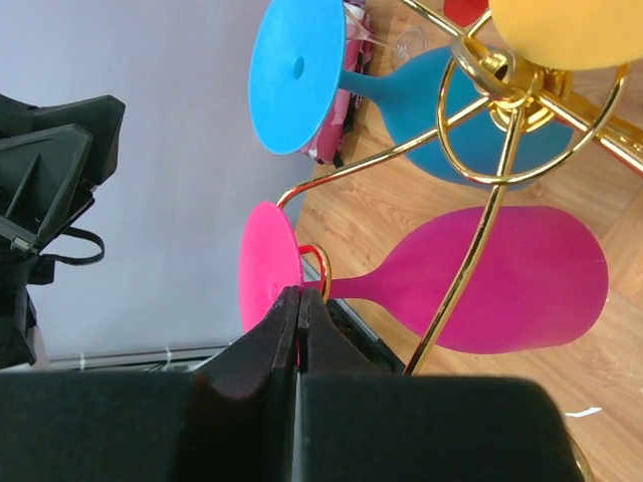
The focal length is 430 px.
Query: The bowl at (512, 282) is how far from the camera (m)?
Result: Approximately 0.209 meters
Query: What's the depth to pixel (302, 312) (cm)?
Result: Approximately 11.4 centimeters
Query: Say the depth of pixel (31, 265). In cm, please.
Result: Approximately 35.6 centimeters
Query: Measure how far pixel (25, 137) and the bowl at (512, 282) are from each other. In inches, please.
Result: Approximately 11.0 inches
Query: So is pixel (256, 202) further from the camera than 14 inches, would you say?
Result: Yes
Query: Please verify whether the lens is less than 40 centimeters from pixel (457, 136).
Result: Yes
